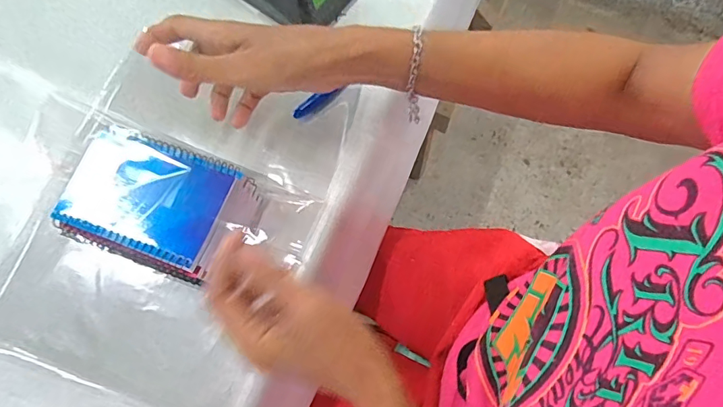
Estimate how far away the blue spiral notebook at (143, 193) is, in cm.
37.4
